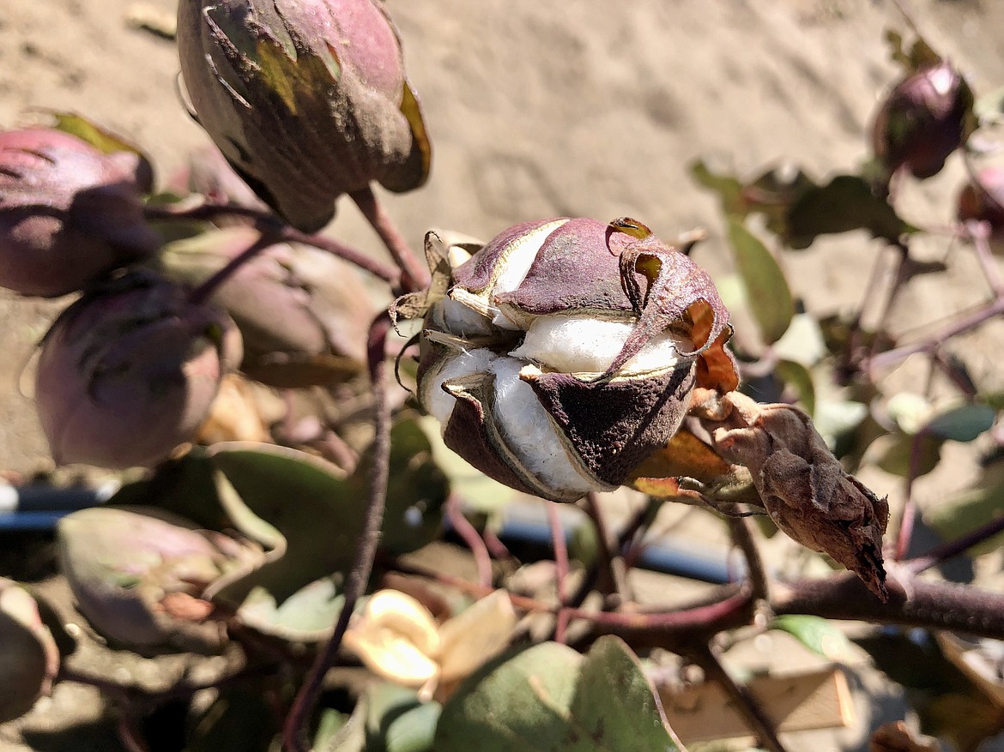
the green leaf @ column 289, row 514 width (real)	0.029 m
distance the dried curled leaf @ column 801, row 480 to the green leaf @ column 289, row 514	0.097 m
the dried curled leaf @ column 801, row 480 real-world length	0.027 m
